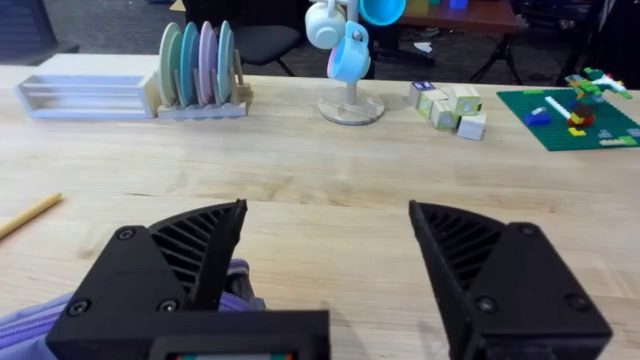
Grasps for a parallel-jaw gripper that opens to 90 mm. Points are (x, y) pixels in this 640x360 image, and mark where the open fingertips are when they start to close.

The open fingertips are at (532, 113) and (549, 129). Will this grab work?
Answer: Yes

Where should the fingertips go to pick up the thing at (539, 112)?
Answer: [[526, 111], [539, 132]]

